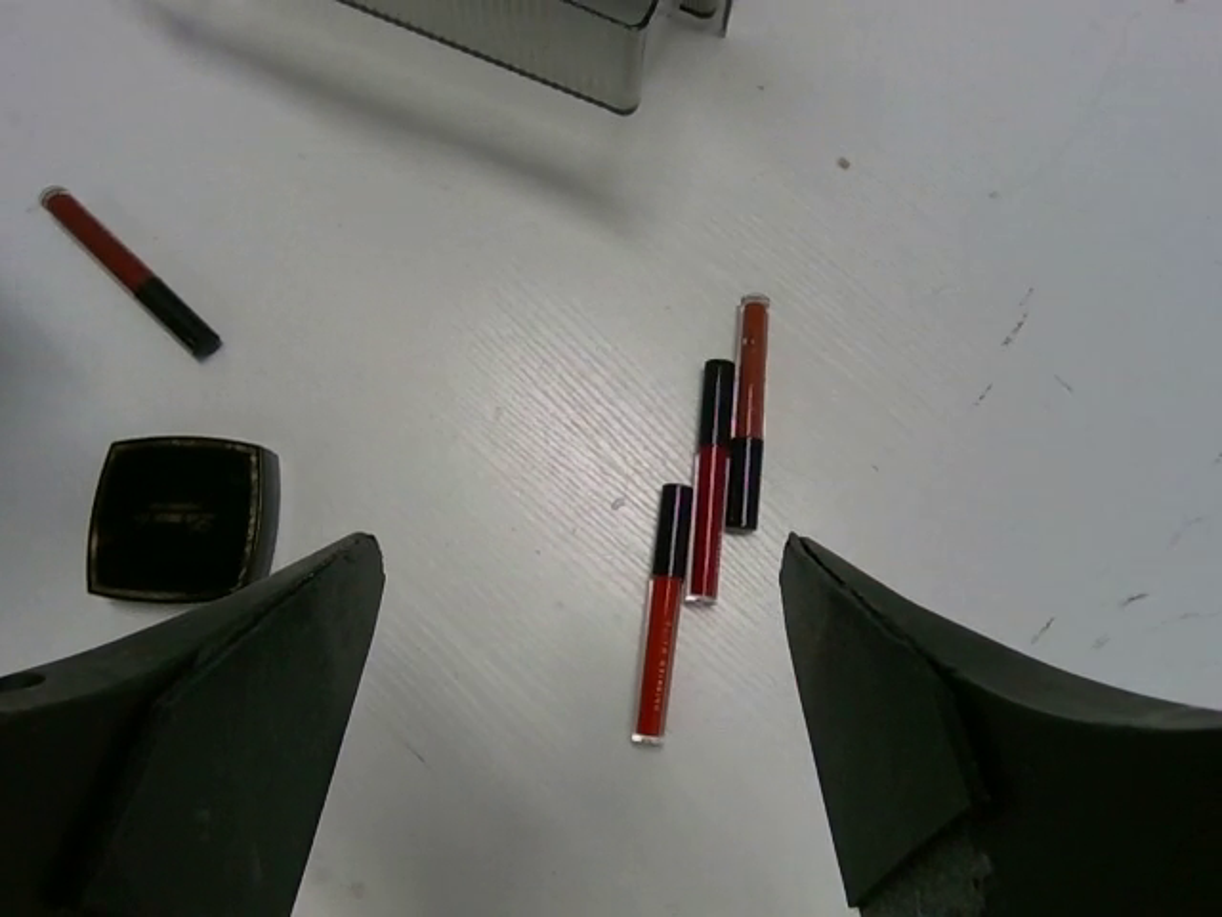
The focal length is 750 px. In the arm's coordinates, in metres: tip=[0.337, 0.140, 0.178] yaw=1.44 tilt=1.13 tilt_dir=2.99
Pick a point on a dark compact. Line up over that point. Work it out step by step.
Dark compact: pixel (184, 505)
Going straight down, the gripper lands at: (580, 606)
Offset right in the picture ≈ -0.157 m
Offset up in the picture ≈ 0.036 m
Picture right, in the arm's axes = (cos(yaw), sin(yaw)) = (cos(1.44), sin(1.44)) = (0.130, 0.991)
Picture up, in the arm's axes = (-sin(yaw), cos(yaw)) = (-0.991, 0.130)
Move = offset right · picture right + offset up · picture up = -0.157 · (0.130, 0.991) + 0.036 · (-0.991, 0.130) = (-0.056, -0.151) m
Goal = tip + move = (0.337, 0.140) + (-0.056, -0.151) = (0.281, -0.011) m
Distance to move = √((-0.056)² + (-0.151)²) = 0.161 m
Lined up before moving (within 0.02 m)? 0.161 ≥ 0.02, so no
